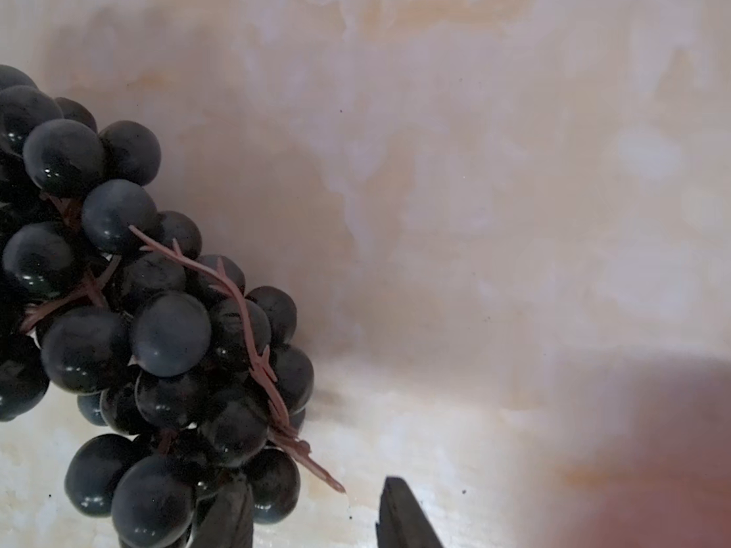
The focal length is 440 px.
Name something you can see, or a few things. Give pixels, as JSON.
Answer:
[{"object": "pinkish stem", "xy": [258, 360]}]

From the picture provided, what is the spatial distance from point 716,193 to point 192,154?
0.494ft

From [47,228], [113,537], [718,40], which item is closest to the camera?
[47,228]

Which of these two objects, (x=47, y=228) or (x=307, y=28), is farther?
(x=307, y=28)

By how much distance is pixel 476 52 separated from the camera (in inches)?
5.14

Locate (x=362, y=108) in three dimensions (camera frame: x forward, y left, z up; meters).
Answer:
(0.135, 0.002, 0.048)

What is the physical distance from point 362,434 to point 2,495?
151 mm

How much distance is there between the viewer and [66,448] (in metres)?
0.16

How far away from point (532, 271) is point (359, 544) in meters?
0.10

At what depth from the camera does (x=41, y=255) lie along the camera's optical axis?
0.304 ft

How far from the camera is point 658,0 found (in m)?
0.12

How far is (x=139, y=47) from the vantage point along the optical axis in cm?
14.3

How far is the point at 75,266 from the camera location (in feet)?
0.32

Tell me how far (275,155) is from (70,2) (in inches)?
3.79

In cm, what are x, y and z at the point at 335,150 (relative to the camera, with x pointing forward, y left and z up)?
(13.7, 1.0, 3.7)

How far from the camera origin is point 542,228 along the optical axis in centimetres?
13.2

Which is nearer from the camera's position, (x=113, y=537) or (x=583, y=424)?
(x=583, y=424)

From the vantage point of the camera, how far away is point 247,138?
0.460 feet
